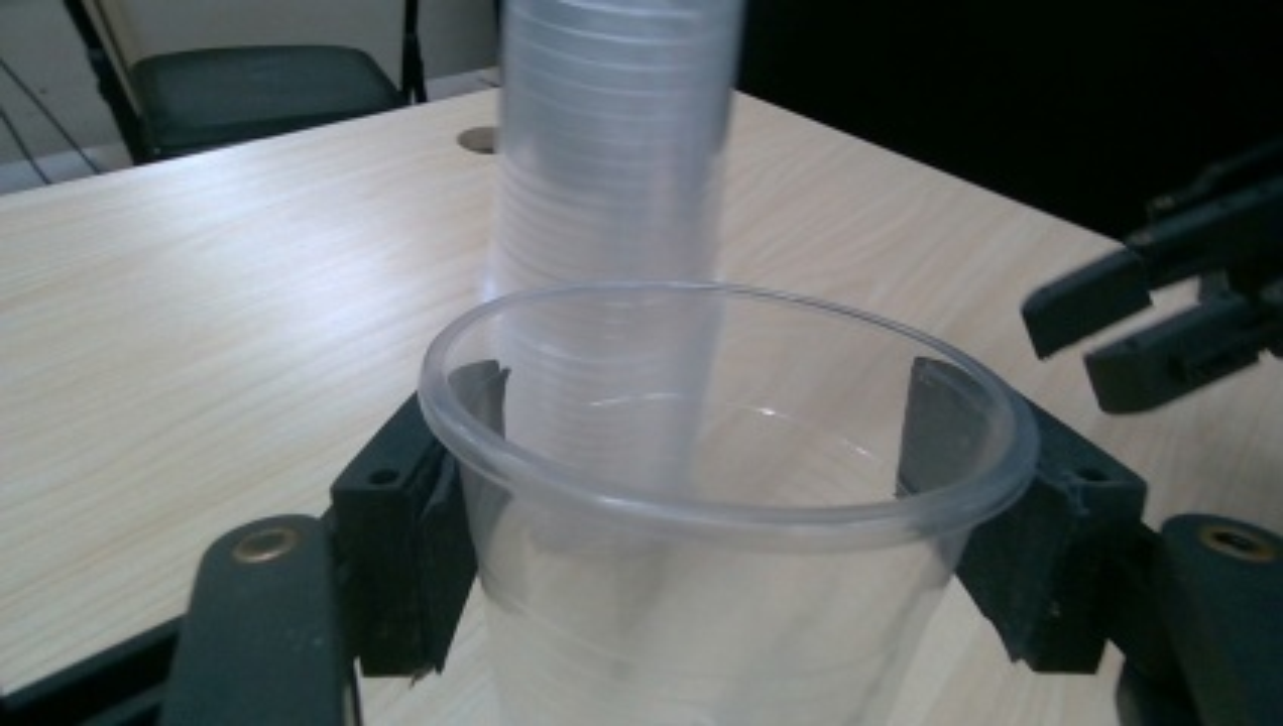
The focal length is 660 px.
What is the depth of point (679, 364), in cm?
13.1
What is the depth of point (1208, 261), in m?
0.217
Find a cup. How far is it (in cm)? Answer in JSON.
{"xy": [718, 552], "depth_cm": 5.9}
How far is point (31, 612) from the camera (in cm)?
19.4
